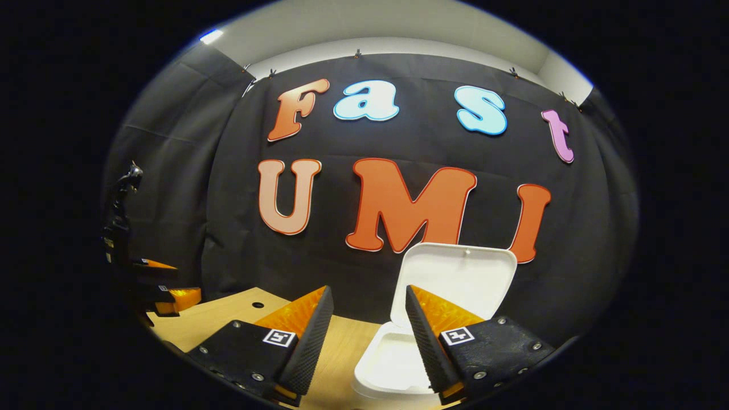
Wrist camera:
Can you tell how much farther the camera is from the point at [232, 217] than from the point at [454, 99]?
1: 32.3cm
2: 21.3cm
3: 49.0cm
2
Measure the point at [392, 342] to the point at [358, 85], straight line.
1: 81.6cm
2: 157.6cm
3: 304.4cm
1
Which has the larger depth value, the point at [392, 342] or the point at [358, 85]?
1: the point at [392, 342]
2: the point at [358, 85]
2
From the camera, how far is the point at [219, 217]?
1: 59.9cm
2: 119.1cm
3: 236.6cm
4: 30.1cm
1
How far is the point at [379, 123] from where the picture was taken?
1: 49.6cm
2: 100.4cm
1
